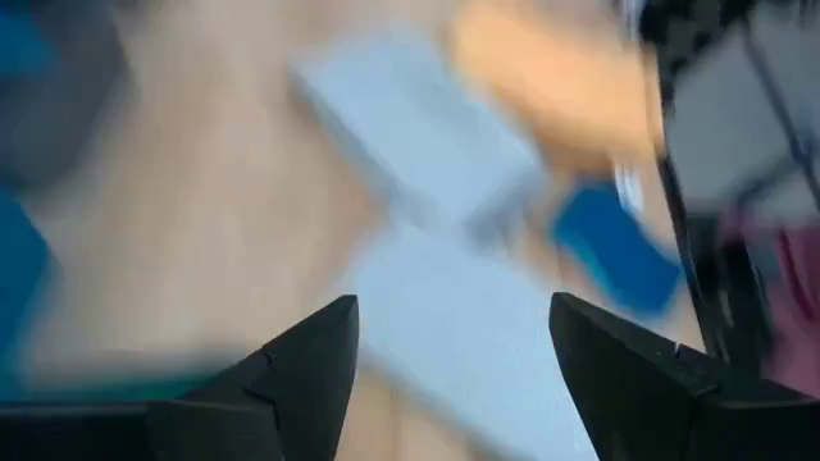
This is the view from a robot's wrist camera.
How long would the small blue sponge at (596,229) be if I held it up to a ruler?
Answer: I'd put the small blue sponge at (596,229) at 4.2in.
